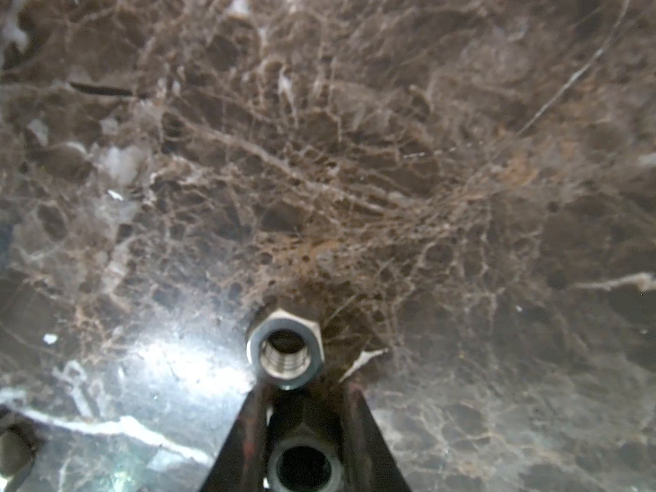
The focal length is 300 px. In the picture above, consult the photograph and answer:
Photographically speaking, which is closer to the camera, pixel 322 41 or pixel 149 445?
pixel 322 41

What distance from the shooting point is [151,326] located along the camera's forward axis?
0.302 feet

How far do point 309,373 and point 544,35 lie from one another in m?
0.105

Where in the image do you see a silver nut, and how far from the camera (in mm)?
(304, 469), 91 mm

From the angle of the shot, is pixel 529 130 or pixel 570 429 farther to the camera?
pixel 570 429

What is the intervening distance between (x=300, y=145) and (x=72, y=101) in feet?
0.211

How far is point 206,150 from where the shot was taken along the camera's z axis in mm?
81

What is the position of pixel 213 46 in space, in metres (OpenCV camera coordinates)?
(-0.030, -0.049, 0.075)

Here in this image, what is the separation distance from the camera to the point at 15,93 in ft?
0.245

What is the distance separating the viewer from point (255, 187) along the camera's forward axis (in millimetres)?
84

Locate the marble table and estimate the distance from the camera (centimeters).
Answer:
(340,155), 8.3 centimeters

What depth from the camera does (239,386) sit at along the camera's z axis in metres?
0.098

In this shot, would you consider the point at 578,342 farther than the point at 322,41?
Yes

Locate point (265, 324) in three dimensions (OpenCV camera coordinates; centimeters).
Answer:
(-1.8, 2.1, 8.4)

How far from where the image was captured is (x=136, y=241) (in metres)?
0.086

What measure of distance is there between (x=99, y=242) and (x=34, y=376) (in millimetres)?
53

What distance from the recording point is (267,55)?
0.076 m

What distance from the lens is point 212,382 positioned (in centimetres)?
9.7

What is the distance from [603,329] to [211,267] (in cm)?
12.1
